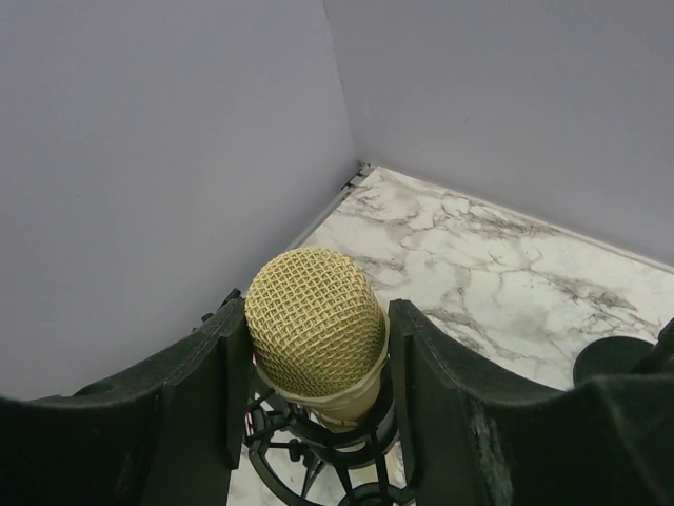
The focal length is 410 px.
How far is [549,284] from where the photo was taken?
1.751ft

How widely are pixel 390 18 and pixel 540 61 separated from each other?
0.197 meters

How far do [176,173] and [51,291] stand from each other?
18.6 cm

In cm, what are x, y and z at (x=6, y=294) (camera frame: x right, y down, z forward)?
(-32.9, 3.9, 40.3)

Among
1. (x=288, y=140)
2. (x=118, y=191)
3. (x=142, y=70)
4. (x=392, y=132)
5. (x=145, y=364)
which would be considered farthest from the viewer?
(x=392, y=132)

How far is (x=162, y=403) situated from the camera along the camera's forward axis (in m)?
0.065

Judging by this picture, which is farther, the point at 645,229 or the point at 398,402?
the point at 645,229

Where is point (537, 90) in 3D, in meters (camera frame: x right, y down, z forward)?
(0.228, -0.190, 0.472)

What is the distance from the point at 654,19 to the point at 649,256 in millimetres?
296

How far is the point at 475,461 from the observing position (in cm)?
5.6

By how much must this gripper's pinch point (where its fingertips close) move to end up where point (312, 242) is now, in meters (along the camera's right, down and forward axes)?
(-0.037, -0.039, 0.507)

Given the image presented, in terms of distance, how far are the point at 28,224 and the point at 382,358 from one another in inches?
16.35

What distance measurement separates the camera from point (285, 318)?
0.122m

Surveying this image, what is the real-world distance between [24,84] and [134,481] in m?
0.421

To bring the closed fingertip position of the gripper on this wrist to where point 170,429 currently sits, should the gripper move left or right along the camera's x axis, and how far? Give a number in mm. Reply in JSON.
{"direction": "left", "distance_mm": 22}

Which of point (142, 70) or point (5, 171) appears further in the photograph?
point (142, 70)

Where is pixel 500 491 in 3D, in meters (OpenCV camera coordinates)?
(0.019, 0.028, 0.049)

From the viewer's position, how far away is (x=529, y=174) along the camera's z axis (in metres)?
0.562

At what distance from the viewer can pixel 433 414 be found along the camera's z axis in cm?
7.2

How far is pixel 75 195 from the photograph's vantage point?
0.418m

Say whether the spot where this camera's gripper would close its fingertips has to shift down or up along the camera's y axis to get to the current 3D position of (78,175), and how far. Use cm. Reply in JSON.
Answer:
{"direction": "up", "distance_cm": 10.0}

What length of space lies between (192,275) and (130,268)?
0.092m

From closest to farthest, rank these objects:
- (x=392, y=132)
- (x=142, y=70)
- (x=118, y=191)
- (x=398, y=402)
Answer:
1. (x=398, y=402)
2. (x=142, y=70)
3. (x=118, y=191)
4. (x=392, y=132)

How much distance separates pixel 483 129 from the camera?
0.557 m

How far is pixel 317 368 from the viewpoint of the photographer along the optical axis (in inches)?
4.75

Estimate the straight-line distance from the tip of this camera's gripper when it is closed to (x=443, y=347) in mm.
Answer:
62

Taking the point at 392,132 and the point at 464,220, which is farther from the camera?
the point at 392,132
